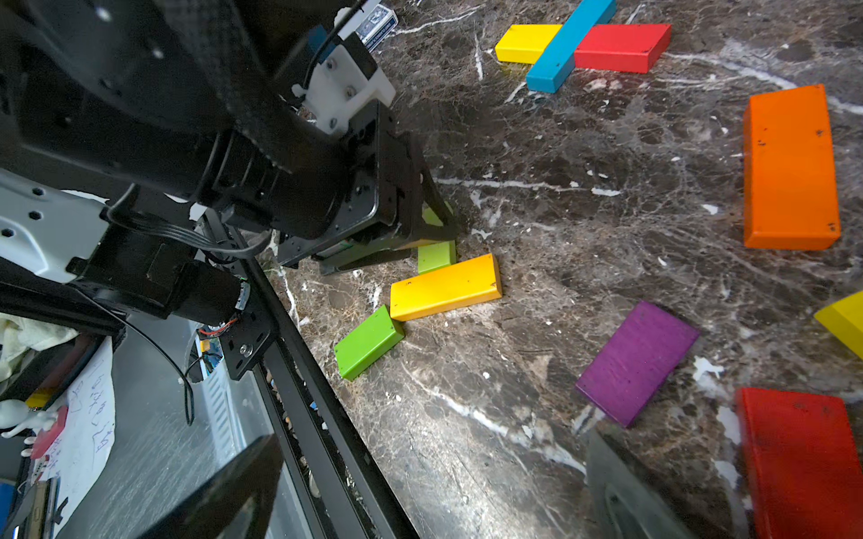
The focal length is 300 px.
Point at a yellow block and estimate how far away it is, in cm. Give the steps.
Pixel: (465, 283)
Edges: (390, 301), (499, 274)
Apparent span = sqrt((499 - 390)^2 + (301 - 274)^2) = 112 px
True span ≈ 9.1 cm
Depth = focal length * true span / apparent span = 300 * 9.1 / 112 = 24.4 cm
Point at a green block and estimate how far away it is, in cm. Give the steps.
Pixel: (366, 343)
Edges: (339, 367), (394, 320)
Apparent span = sqrt((394 - 339)^2 + (367 - 320)^2) = 72 px
True span ≈ 6.1 cm
Depth = focal length * true span / apparent span = 300 * 6.1 / 72 = 25.4 cm
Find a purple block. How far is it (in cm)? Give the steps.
Pixel: (651, 341)
Edges: (599, 408), (672, 315)
Apparent span = sqrt((672 - 599)^2 + (408 - 315)^2) = 118 px
True span ≈ 5.8 cm
Depth = focal length * true span / apparent span = 300 * 5.8 / 118 = 14.7 cm
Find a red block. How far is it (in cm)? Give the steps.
Pixel: (618, 47)
Edges: (622, 71), (623, 25)
Apparent span = sqrt((623 - 622)^2 + (71 - 25)^2) = 46 px
True span ≈ 3.5 cm
Depth = focal length * true span / apparent span = 300 * 3.5 / 46 = 22.8 cm
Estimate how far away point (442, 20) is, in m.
0.419
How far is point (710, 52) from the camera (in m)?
0.215
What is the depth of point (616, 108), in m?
0.235
